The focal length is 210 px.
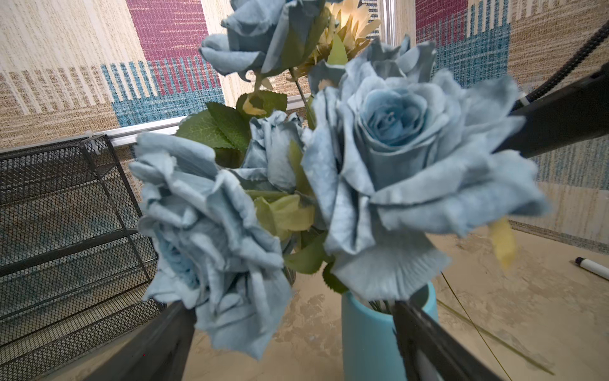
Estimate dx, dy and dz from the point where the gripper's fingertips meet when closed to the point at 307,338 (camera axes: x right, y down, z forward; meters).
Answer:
(0.022, 0.200, 0.276)

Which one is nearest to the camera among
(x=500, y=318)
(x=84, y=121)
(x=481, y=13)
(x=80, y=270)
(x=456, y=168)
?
(x=456, y=168)

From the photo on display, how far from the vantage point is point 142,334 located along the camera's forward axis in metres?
0.07

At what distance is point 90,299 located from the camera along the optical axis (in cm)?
43.6

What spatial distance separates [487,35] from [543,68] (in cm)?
13.6

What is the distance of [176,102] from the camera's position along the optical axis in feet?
1.48

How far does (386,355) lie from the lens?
0.15 m

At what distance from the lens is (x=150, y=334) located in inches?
2.79

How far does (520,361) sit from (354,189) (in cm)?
42.0

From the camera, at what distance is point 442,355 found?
0.212ft

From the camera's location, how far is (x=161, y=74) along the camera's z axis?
1.406 feet

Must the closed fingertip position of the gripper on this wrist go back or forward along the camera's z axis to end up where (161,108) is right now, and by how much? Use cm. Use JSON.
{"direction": "forward", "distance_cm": 34.5}

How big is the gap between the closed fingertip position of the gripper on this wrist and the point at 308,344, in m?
0.34

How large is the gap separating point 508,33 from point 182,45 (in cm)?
71.1

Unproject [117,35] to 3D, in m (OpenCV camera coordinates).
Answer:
(-0.317, -0.251, 0.382)

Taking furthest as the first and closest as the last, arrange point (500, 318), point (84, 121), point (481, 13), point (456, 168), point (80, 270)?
point (481, 13), point (80, 270), point (84, 121), point (500, 318), point (456, 168)

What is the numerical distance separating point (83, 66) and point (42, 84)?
64 mm

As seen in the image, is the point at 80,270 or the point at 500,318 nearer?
the point at 500,318

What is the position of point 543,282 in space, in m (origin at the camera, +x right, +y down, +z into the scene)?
(0.452, 0.165, 0.386)

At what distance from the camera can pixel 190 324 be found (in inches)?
3.56

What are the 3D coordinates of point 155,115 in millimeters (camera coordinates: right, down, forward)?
(-286, -134, 438)

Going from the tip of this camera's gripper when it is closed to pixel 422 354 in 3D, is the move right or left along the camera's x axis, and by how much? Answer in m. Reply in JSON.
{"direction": "right", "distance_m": 0.047}

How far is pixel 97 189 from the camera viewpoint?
40.7 centimetres

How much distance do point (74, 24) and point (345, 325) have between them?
57.1cm

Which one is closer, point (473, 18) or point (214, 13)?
point (214, 13)

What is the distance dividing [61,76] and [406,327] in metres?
0.56
